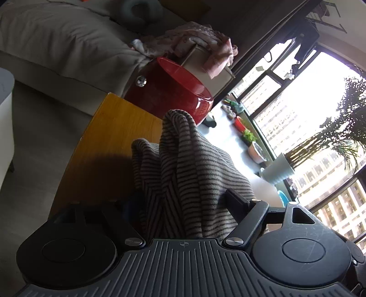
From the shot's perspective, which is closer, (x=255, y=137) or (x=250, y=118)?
(x=255, y=137)

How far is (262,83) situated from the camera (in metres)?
3.048

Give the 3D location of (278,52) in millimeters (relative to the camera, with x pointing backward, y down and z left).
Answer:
(-2797, -2092, -2022)

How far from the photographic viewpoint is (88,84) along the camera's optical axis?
2.117ft

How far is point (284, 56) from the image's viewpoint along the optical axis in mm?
2603

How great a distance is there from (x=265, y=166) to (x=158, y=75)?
222.5 cm

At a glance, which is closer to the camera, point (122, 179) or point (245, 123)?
point (122, 179)

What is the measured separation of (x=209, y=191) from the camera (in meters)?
0.110

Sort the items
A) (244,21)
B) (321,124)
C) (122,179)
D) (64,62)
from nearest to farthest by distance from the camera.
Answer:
1. (122,179)
2. (64,62)
3. (244,21)
4. (321,124)

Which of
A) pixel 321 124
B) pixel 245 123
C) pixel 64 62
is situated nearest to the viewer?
pixel 64 62

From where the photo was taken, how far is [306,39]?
172.4cm

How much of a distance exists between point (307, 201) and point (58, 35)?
2.670m

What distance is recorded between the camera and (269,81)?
2.913 metres

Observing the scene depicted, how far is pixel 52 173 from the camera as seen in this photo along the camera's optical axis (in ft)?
1.705

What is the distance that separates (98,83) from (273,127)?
2695 millimetres

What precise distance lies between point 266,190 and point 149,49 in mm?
749

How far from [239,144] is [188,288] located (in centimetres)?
238.5

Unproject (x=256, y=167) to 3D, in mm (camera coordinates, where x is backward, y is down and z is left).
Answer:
(-2115, 223, -965)

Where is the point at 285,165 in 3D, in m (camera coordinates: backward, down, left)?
(-1.702, 0.174, -1.168)

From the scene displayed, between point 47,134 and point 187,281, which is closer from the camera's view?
point 187,281

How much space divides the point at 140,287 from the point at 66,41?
32.39 inches

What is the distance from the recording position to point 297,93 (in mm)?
2291

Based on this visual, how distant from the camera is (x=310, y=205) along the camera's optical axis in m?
1.598
